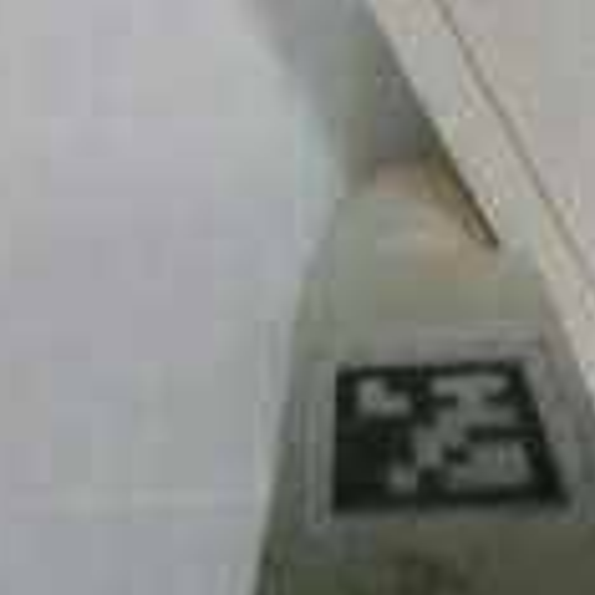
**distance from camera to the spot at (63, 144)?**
around 5.4 in

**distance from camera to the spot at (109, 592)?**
around 5.9 in

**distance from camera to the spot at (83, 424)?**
around 5.7 in

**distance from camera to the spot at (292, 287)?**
around 5.5 in

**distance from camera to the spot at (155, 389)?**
around 5.7 in

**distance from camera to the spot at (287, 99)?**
around 5.3 in

